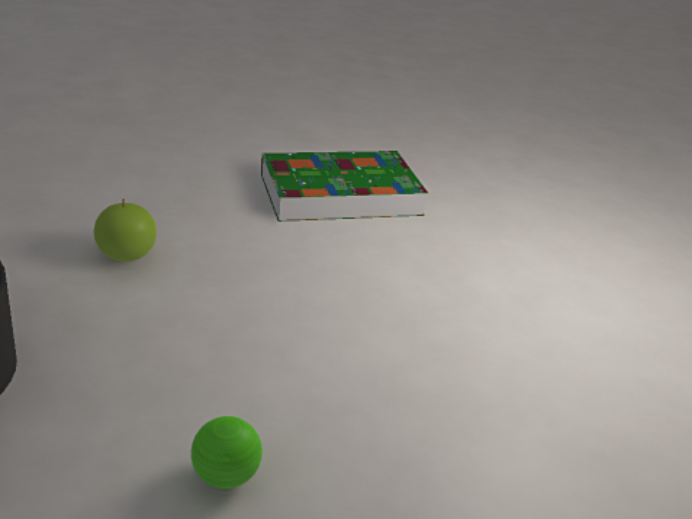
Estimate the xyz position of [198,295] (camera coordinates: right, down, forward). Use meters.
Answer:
(-0.163, 0.039, 0.841)

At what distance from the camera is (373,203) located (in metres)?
1.03

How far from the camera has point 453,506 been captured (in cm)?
62.2

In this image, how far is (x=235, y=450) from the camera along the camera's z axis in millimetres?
584

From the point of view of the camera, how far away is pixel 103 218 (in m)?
0.85

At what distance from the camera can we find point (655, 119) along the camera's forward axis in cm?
149.0

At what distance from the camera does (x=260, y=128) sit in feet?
4.16

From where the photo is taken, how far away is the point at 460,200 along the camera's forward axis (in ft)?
3.63

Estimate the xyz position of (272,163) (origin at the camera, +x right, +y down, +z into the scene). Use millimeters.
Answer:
(-103, -135, 1071)

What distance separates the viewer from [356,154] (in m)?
1.12

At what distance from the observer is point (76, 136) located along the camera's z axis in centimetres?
116.9
